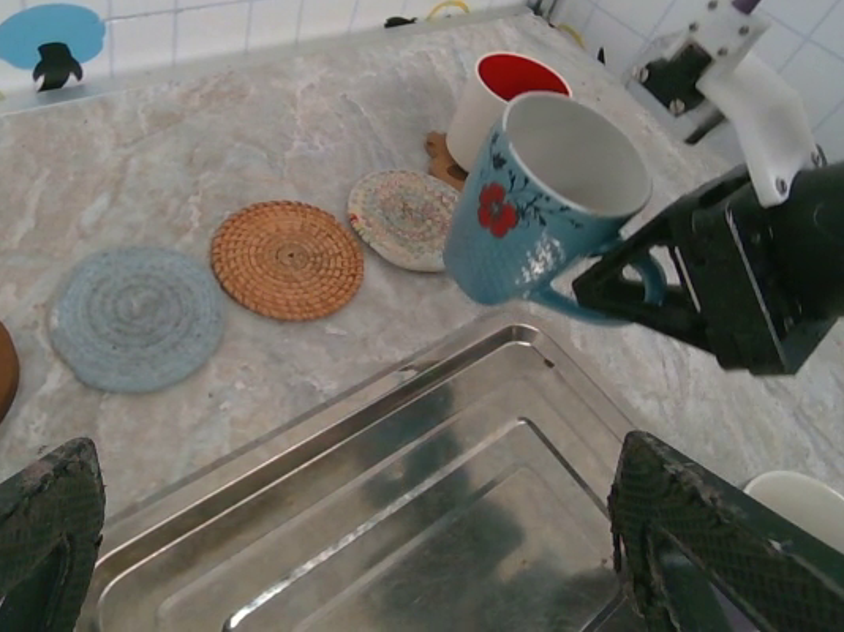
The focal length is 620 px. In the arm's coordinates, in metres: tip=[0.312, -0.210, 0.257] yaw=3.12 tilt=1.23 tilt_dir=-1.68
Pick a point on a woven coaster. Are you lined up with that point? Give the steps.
Woven coaster: at (405, 218)
Going straight down, the gripper lands: below the picture
Error right in the picture ≈ 0.094 m
Error up in the picture ≈ 0.310 m
Picture right, in the arm's axes = (cos(yaw), sin(yaw)) = (cos(3.12), sin(3.12)) = (-1.000, 0.022)
Picture up, in the arm's axes = (-sin(yaw), cos(yaw)) = (-0.022, -1.000)
Move = error right × picture right + error up × picture up = 0.094 × (-1.000, 0.022) + 0.310 × (-0.022, -1.000) = (-0.101, -0.308) m
Goal = tip + move = (0.312, -0.210) + (-0.101, -0.308) = (0.211, -0.518) m
Distance to move = √((-0.101)² + (-0.308)²) = 0.324 m
Lined up (within 0.02 m)? 0.324 ≥ 0.02, so no
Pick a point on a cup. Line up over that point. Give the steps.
Cup: at (542, 204)
Going straight down, the gripper lands: below the picture
Error right in the picture ≈ 0.104 m
Error up in the picture ≈ 0.164 m
Picture right, in the arm's axes = (cos(yaw), sin(yaw)) = (cos(3.12), sin(3.12)) = (-1.000, 0.022)
Picture up, in the arm's axes = (-sin(yaw), cos(yaw)) = (-0.022, -1.000)
Move = error right × picture right + error up × picture up = 0.104 × (-1.000, 0.022) + 0.164 × (-0.022, -1.000) = (-0.108, -0.162) m
Goal = tip + move = (0.312, -0.210) + (-0.108, -0.162) = (0.204, -0.372) m
Distance to move = √((-0.108)² + (-0.162)²) = 0.195 m
Lined up before the move (within 0.02 m)? 0.195 ≥ 0.02, so no
